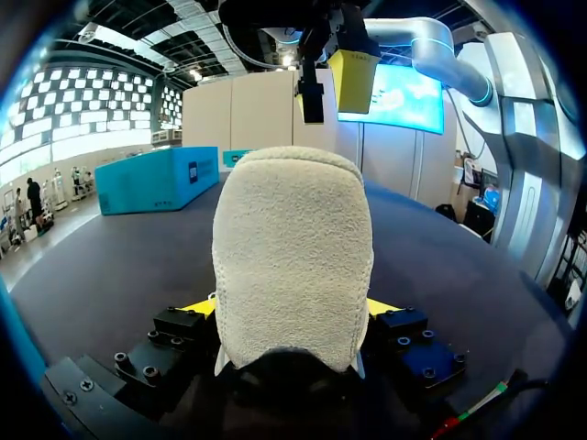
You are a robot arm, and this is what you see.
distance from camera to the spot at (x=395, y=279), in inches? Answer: about 7.2in
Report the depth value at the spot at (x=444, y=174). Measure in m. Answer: about 2.036m
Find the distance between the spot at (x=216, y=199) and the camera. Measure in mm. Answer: about 471mm
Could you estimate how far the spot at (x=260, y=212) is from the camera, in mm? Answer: about 55mm
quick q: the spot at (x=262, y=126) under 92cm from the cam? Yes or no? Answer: no
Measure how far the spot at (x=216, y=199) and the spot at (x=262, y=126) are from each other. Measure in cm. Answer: about 193.1cm
